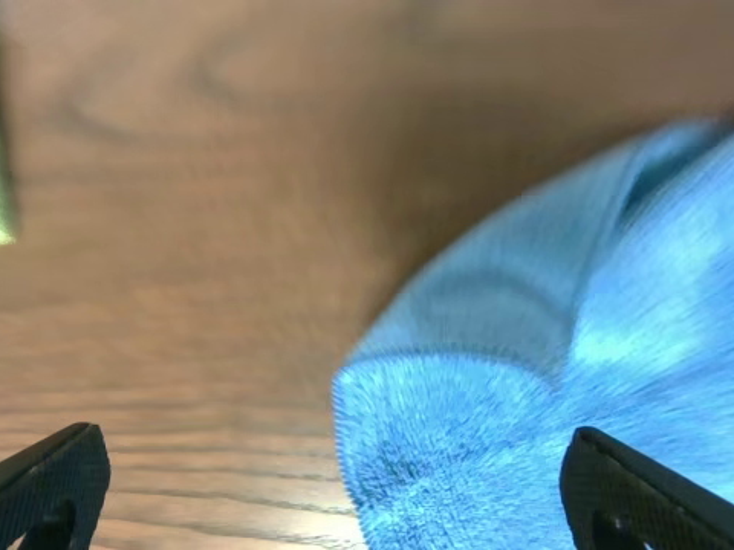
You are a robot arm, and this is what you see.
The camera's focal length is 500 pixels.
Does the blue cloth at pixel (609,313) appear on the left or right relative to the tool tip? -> Right
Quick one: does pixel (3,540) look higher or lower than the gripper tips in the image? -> Lower
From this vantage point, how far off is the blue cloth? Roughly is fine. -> 8 inches
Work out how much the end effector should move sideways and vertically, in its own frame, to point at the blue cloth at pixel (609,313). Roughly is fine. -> Right by 4 inches, then down by 1 inch
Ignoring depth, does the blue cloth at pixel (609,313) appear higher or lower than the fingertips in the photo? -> Higher
